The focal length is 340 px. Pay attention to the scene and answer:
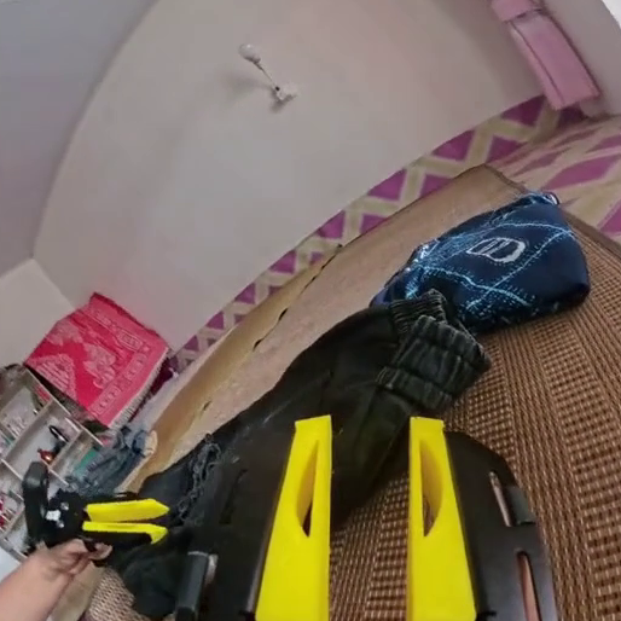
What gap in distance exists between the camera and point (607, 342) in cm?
19.9

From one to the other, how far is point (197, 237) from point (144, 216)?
1.602 feet

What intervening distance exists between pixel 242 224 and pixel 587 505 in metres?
2.334

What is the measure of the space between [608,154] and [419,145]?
3.966 feet

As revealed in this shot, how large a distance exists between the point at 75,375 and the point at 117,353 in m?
0.408

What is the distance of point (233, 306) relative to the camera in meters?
2.600

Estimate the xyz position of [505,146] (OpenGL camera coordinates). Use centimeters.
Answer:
(90.8, 89.5, -152.2)

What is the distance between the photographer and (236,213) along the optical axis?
7.405 ft

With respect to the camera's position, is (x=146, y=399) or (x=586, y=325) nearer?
(x=586, y=325)

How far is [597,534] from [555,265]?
0.842 ft

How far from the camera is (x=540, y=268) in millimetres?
291

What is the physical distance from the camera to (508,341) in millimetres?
288

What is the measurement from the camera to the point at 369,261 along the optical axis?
3.717ft

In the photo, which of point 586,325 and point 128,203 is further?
point 128,203

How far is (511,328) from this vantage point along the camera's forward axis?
0.976 feet

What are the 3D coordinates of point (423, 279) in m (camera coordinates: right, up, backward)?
(0.139, 0.043, -0.427)

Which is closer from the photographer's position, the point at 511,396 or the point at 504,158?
the point at 511,396

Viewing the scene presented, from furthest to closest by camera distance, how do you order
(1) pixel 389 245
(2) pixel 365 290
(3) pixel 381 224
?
(3) pixel 381 224, (1) pixel 389 245, (2) pixel 365 290

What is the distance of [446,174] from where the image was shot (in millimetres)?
1701

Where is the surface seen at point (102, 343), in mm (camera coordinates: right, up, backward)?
(-1805, -170, -2772)

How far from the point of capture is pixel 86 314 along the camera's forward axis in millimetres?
2850

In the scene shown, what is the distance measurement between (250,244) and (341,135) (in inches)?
35.03

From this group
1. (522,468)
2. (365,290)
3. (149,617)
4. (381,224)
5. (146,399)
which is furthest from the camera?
(146,399)
